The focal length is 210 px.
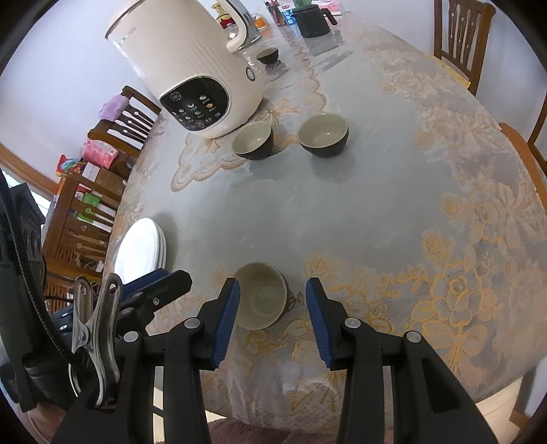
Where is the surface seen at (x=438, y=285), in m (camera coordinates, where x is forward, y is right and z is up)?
(0.136, 0.142, -0.049)

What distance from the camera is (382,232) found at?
6.96 inches

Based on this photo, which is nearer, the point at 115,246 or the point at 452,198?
the point at 452,198

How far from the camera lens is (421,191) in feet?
0.560

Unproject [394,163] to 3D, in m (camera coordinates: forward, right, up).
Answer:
(0.194, 0.131, 0.072)

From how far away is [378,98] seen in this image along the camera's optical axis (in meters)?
0.235

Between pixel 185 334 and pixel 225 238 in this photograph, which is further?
pixel 225 238

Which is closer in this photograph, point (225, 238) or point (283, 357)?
point (283, 357)

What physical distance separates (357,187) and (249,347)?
7.82 inches

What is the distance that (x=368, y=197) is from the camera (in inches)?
7.66

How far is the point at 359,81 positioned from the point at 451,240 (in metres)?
0.285

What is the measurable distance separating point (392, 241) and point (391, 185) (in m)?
0.059

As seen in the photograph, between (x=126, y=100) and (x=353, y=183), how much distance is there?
3.985 ft

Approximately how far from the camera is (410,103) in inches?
8.23

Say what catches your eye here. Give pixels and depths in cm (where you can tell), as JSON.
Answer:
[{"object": "black mug", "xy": [311, 20]}, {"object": "round table", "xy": [342, 212], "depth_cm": 20.1}]

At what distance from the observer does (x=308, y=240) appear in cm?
20.5

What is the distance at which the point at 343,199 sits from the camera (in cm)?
20.6

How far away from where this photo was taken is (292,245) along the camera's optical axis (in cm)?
21.1
